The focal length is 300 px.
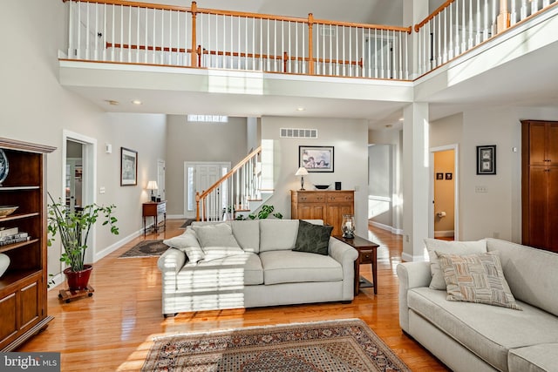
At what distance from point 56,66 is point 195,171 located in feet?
21.7

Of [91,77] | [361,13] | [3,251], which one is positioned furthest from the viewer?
[361,13]

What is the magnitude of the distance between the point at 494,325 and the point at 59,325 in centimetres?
351

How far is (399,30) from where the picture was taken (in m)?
4.83

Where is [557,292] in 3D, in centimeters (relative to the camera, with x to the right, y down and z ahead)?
(181, 69, 192)

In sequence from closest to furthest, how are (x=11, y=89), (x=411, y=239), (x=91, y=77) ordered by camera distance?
(x=11, y=89) < (x=91, y=77) < (x=411, y=239)

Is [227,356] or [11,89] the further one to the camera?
[11,89]

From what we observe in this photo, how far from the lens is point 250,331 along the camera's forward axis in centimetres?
259

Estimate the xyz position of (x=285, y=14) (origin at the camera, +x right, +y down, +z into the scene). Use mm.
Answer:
(155, -4078, 7012)

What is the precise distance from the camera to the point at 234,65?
797 centimetres

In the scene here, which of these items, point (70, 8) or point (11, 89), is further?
point (70, 8)

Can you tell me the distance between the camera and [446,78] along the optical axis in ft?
13.0

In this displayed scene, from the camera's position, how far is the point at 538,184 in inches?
202

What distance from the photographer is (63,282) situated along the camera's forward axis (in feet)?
13.1

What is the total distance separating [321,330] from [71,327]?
2.28 metres

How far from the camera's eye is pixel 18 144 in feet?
7.31

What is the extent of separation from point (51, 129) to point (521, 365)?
4912 millimetres

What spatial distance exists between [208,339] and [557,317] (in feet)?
8.18

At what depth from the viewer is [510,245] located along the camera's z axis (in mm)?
2400

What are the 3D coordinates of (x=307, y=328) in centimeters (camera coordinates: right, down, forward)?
(25, 127, 262)

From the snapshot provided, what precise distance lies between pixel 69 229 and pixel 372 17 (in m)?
7.50

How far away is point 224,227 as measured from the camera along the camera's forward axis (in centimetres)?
358

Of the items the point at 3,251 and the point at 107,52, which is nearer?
the point at 3,251
